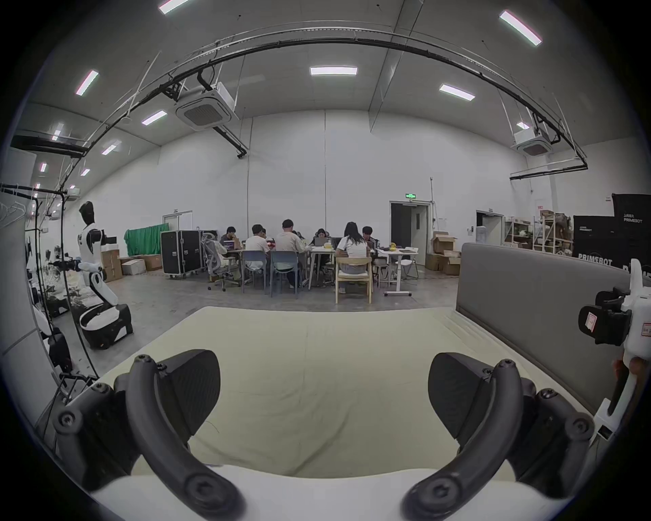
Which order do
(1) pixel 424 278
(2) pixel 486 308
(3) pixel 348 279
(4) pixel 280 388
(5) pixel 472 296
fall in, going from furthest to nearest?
(1) pixel 424 278 > (3) pixel 348 279 > (5) pixel 472 296 > (2) pixel 486 308 > (4) pixel 280 388

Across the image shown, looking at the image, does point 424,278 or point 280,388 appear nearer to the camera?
point 280,388

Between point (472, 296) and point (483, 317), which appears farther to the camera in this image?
point (472, 296)

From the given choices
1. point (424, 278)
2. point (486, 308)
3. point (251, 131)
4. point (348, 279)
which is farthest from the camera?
point (251, 131)

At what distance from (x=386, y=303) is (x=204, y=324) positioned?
8.172 ft

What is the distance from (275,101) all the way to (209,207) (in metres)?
4.258

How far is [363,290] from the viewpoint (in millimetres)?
3580

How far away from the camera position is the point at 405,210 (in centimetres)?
647.6

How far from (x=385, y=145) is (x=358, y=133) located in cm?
98.1

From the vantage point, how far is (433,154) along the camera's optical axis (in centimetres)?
549.6

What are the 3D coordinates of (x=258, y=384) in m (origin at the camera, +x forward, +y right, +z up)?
(0.614, -0.259, -0.471)

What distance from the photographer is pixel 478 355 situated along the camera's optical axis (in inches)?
26.05

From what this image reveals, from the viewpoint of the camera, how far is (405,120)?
5.325 metres

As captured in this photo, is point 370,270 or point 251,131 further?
point 251,131

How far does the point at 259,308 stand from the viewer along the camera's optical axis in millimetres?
2636

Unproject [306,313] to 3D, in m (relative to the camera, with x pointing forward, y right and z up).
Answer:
(1.347, -0.139, -0.371)

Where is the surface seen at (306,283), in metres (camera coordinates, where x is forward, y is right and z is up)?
(3.989, -0.398, -0.463)

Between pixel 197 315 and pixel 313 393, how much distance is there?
108.6 cm

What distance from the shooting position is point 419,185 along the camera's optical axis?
18.699 ft

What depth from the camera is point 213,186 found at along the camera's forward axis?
19.026 ft

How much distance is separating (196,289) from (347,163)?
217.34 inches

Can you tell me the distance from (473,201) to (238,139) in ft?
27.867

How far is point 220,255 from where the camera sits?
3475 millimetres
